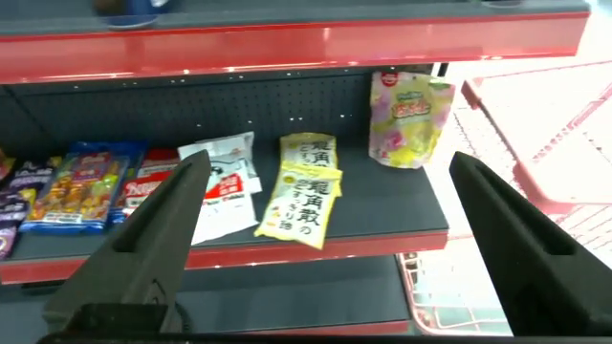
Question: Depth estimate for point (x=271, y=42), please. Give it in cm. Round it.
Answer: 29 cm

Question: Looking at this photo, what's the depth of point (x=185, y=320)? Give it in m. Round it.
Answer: 0.88 m

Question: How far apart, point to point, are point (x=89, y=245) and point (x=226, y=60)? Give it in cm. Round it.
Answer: 51 cm

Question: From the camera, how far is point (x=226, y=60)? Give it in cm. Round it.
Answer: 30 cm

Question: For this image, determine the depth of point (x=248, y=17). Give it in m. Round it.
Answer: 0.28 m

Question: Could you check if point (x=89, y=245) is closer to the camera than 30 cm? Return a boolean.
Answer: False

